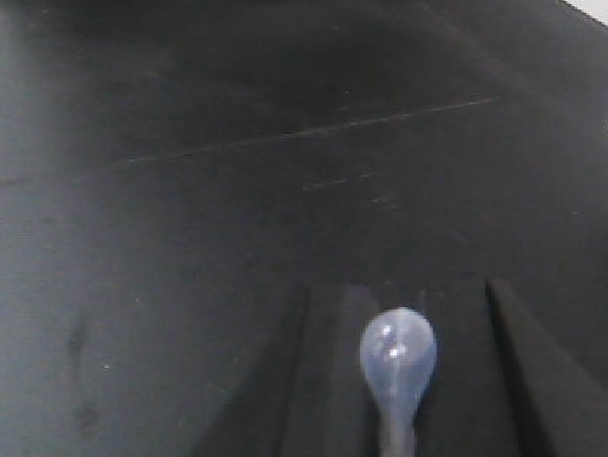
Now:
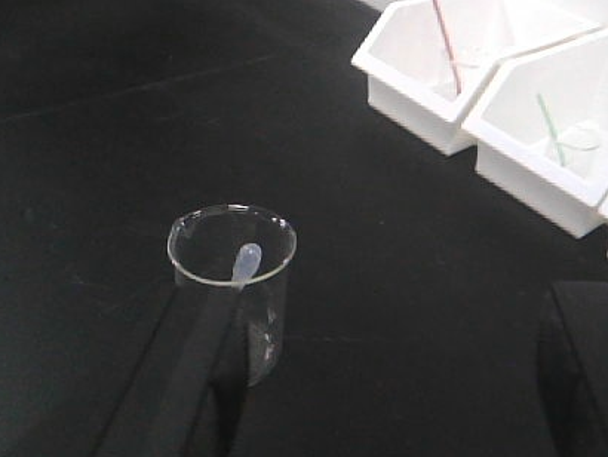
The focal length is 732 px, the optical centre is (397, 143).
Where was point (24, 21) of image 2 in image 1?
[182, 29]
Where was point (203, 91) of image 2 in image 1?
[383, 148]
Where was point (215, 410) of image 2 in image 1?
on the gripper
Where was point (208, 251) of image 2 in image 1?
out of view
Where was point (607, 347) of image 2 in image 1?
out of view
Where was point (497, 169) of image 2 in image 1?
out of view
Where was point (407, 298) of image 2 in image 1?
out of view
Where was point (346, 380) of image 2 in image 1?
out of view
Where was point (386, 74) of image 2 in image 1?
out of view
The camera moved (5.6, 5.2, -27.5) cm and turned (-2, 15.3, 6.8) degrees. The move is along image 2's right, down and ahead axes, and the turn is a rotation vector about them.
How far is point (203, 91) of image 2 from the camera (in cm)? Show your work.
Match in image 1: (383, 148)
Lens distortion: small
Corrected for the turn = (383, 148) rotated by (2, -15.3, -6.8) degrees = (181, 136)
Parallax in y = 136 - 91 = 45 px
Pixels from centre = 136 - 143 = -7 px
Depth = (focal length * move down - pixels from centre * move ahead) / parallax = (732 * 5.2 - (-7) * (-27.5)) / 45 = (3806.4 - 192.5) / 45 = 3613.9 / 45 = 80.3 cm
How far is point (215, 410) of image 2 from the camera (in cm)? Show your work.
Match in image 1: it moves with the camera, so can't triangulate
Depth ~ 9.1 cm
